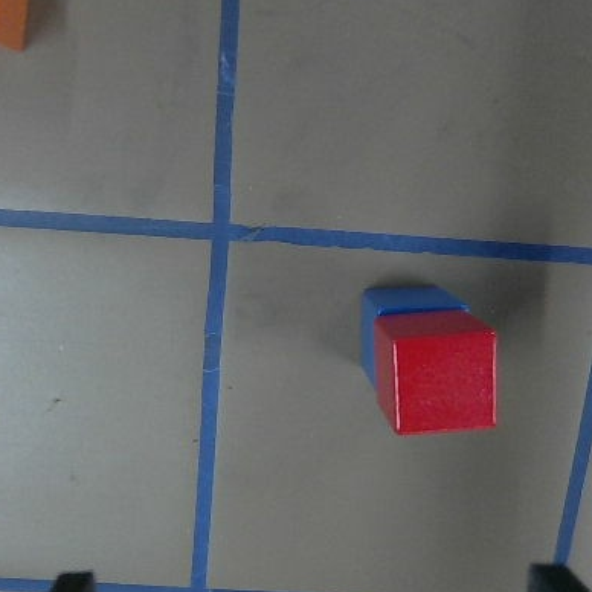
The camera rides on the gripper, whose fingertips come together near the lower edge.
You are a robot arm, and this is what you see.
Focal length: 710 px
Question: Determine if the end effector, advanced 100 mm along its pointing direction, would still be short of the blue block at [382, 301]. True or false?
Answer: True.

Question: The gripper must shift which way to line up with the red block at [437, 357], left or right? Tell me briefly.
Answer: Going by the photo, right.

Question: Gripper needs to face the blue block at [382, 301]. What's the shift across and up/down in mm? Tell me briefly.
Answer: Roughly 58 mm to the right and 46 mm up.

Question: remaining gripper advance to the red block at [437, 357] in mm? Tell me briefly.
Answer: 179 mm or so.

Question: Am I supposed to move up or down in my camera frame to point at the red block at [437, 357]? Tell me briefly.
Answer: The gripper should go up.

